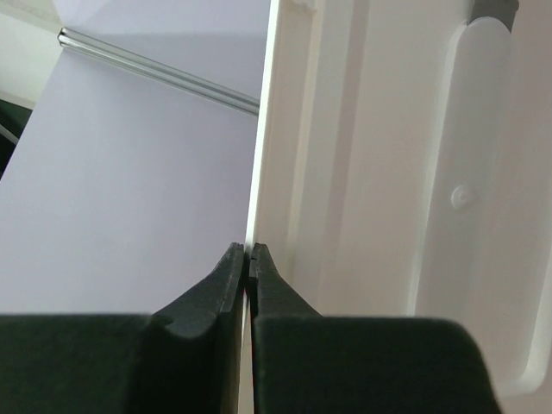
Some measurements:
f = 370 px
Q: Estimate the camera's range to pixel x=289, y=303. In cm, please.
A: 9 cm or so.
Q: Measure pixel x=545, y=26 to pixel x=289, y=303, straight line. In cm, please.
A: About 19 cm, straight-line.
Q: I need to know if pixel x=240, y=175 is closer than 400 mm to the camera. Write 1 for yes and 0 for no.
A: 0
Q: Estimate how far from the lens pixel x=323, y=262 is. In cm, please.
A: Somewhere near 16 cm.
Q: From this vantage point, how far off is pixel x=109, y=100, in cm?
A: About 80 cm from the camera.
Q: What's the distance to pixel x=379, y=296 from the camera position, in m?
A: I'd say 0.18 m.
